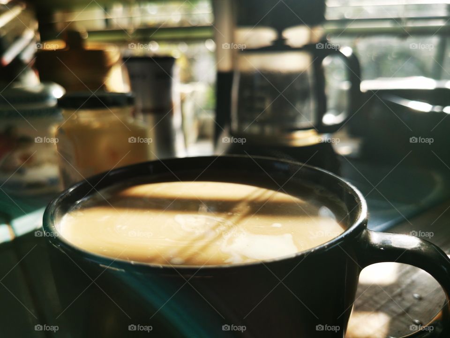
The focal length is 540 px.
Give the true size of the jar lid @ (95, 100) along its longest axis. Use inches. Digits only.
3.0
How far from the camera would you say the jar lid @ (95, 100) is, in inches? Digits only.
21.4
